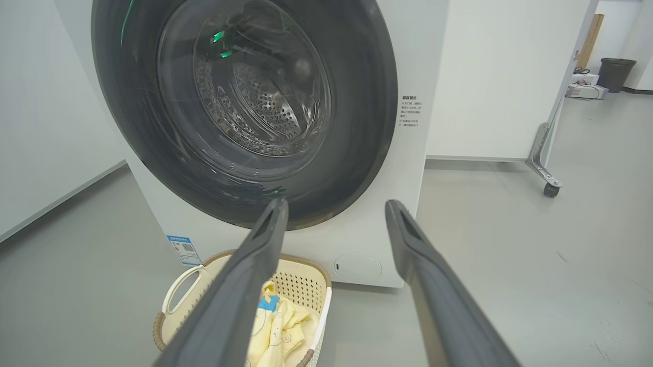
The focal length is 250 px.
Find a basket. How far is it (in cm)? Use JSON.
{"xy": [300, 278], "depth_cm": 51.2}
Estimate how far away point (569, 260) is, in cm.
62.8
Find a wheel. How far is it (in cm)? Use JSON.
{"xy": [552, 190], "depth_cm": 84.5}
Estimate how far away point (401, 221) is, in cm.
9.0
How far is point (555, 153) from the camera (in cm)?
114.7
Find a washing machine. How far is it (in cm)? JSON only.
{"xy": [268, 93], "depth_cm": 40.3}
